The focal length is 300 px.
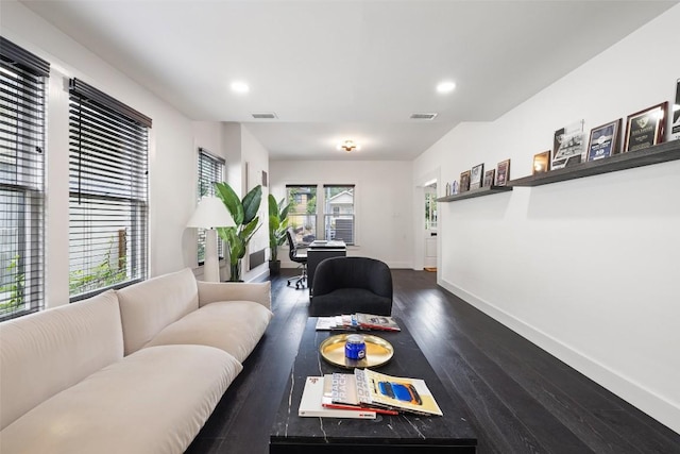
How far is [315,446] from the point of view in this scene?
1131 millimetres

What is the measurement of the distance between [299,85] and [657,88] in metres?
2.55

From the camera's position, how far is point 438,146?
5.78 metres

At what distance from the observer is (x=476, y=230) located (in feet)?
13.9

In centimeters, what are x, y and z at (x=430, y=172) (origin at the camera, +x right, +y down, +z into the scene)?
(187, -111, 616)

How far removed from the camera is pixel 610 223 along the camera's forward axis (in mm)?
2193

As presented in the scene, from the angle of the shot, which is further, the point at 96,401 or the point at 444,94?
the point at 444,94

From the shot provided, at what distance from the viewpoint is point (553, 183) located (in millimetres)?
2725

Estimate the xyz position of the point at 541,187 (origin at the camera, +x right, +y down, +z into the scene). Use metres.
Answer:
(1.94, -0.38, 2.88)

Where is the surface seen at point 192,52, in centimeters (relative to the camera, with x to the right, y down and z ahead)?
(-108, -128, 220)

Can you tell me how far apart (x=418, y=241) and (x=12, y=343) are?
22.6ft

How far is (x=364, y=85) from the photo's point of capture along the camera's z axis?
271 cm

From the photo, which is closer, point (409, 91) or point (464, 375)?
point (464, 375)

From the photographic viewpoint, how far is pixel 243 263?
4891 mm

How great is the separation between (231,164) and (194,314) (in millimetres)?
2913

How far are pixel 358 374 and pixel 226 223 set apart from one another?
7.84 feet

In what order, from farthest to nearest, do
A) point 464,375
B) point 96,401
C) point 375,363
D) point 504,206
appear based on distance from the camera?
point 504,206 > point 464,375 > point 375,363 > point 96,401

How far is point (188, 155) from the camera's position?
361 cm

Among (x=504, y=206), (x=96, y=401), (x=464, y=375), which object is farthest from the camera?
(x=504, y=206)

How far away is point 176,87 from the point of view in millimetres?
2768

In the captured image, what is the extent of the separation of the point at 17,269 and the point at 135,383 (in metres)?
1.12

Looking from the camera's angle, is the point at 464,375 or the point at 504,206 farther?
the point at 504,206

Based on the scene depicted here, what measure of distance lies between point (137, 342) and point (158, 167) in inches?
71.2
